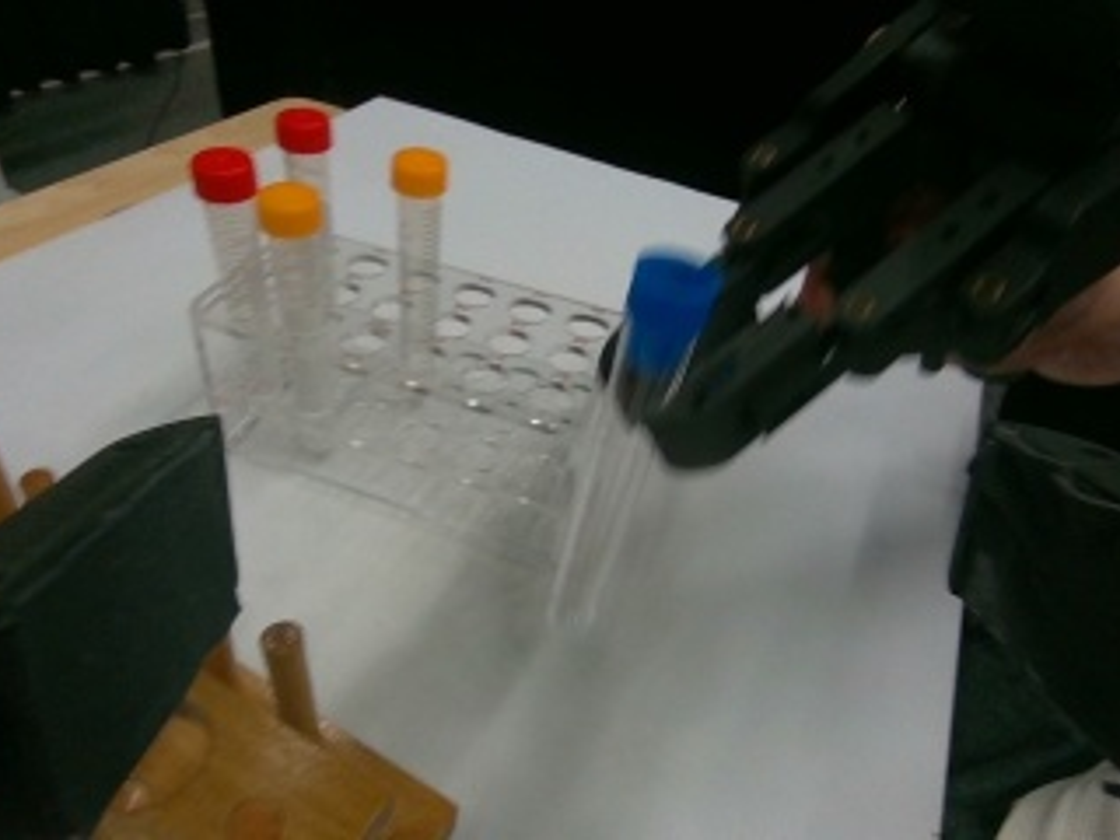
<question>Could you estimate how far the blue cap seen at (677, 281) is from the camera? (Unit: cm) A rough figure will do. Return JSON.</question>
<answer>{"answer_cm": 14}</answer>
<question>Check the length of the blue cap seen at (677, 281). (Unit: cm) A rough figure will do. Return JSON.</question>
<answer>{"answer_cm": 2}</answer>
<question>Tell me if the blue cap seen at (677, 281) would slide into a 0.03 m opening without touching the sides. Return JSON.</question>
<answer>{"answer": true}</answer>
